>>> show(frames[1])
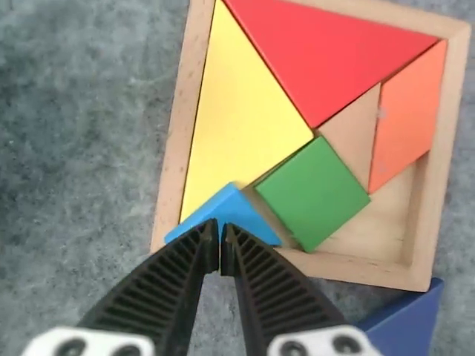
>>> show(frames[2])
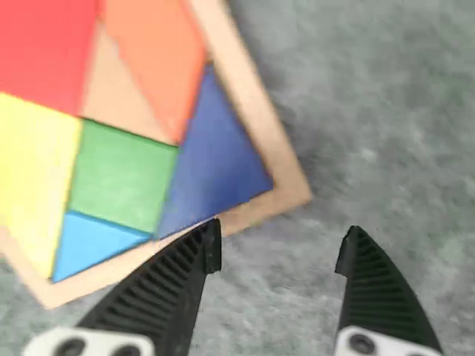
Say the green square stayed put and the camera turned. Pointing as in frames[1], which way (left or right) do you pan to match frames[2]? Right.
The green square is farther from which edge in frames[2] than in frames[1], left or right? Right.
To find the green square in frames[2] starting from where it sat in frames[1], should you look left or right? Left.
